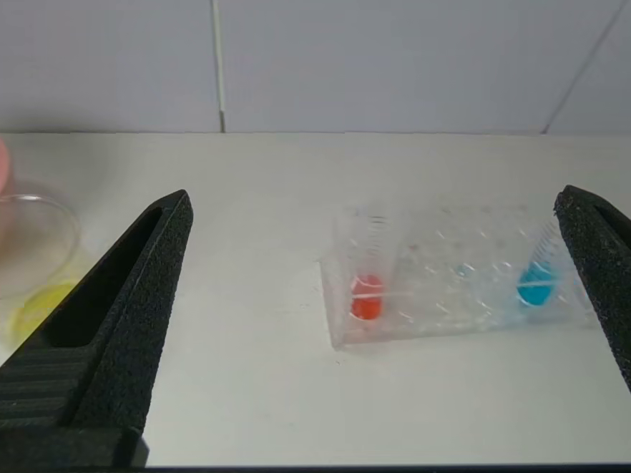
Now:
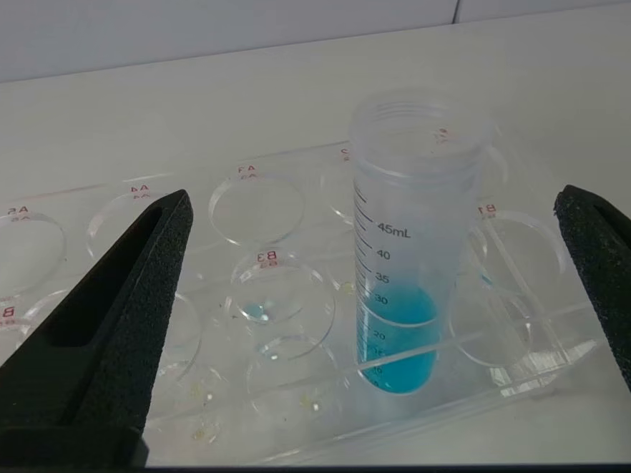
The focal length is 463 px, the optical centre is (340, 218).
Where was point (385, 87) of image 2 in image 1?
[509, 171]
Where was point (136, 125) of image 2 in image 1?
[380, 172]
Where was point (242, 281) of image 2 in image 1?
[449, 261]
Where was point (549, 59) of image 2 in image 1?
[602, 168]
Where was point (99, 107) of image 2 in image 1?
[359, 159]
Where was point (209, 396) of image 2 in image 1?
[442, 307]
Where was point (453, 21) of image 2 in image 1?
[544, 132]
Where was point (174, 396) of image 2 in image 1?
[427, 304]
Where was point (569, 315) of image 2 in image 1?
hidden
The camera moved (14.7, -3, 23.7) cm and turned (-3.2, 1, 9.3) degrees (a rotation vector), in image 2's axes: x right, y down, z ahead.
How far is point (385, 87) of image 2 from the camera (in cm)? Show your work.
Same point in image 1: (509, 171)
Lens distortion: small
Without the rotation = (509, 171) rotated by (3.2, -1, -9.3) degrees = (489, 119)
Disparity in x = 489 − 385 = 104 px
Pixels from centre = 489 − 340 = 149 px
Depth = (focal length × move right − pixels from centre × move ahead) ÷ disparity = (463 × 14.7 − 149 × 23.7) ÷ 104 = (6806.1 − 3531.3) ÷ 104 = 3274.8 ÷ 104 = 31.5 cm
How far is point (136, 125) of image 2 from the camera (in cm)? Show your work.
Same point in image 1: (380, 172)
Lens distortion: small
Without the rotation = (380, 172) rotated by (3.2, -1, -9.3) degrees = (362, 141)
Disparity in x = 362 − 136 = 226 px
Pixels from centre = 362 − 340 = 22 px
Depth = (focal length × move right − pixels from centre × move ahead) ÷ disparity = (463 × 14.7 − 22 × 23.7) ÷ 226 = (6806.1 − 521.4) ÷ 226 = 6284.7 ÷ 226 = 27.8 cm
